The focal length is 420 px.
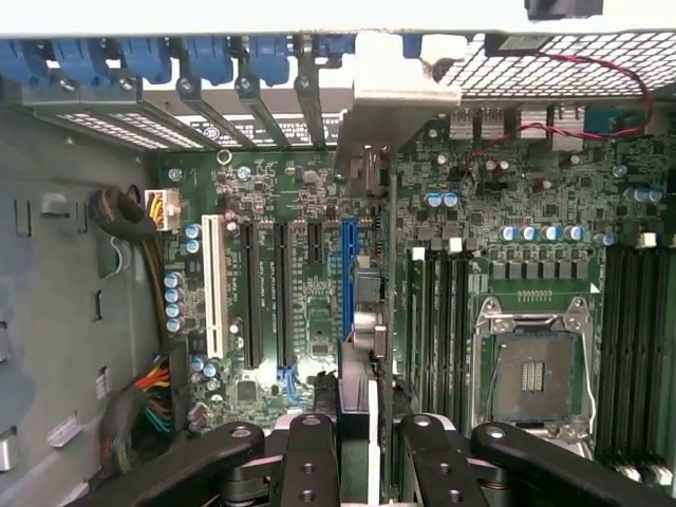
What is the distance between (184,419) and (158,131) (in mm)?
170

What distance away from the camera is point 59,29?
0.326 feet

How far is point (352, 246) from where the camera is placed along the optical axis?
24.7 cm

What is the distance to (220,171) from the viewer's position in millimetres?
251

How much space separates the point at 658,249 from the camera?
24.5cm

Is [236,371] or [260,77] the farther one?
[236,371]

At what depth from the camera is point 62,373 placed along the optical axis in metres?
0.17

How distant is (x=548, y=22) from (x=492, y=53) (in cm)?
2.2

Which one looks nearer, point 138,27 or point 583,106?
point 138,27

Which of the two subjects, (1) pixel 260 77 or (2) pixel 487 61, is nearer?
(1) pixel 260 77

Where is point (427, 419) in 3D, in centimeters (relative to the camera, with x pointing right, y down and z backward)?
(2.4, 4.2, -10.8)

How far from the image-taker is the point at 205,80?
0.465 feet

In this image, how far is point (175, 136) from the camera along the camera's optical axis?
206mm

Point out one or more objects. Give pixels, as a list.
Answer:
- thin dark gpu card (367, 338)

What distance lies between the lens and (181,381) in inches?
9.76

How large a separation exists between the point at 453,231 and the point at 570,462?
6.81 inches

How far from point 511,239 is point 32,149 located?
0.803ft

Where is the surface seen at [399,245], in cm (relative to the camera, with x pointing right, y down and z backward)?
(3.8, -0.8, -25.5)
